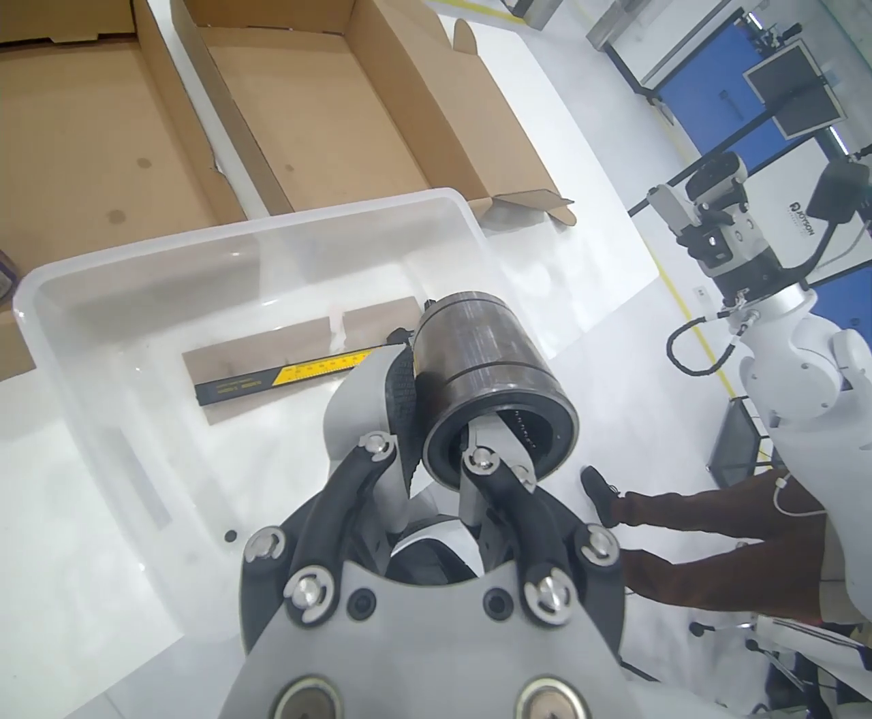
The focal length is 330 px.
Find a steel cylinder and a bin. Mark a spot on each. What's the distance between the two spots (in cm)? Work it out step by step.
Steel cylinder: pixel (488, 354), depth ~ 11.6 cm
Bin: pixel (203, 239), depth ~ 17.8 cm
Offset across the image ~ 16.4 cm
Depth offset = 17.8 - 11.6 = 6.2 cm
Straight-line distance = sqrt(offset across the image**2 + depth offset**2) = sqrt(16.4**2 + 6.2**2) = 17.5 cm
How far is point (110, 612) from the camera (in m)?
0.185
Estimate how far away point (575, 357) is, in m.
1.573
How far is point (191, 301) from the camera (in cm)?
22.5
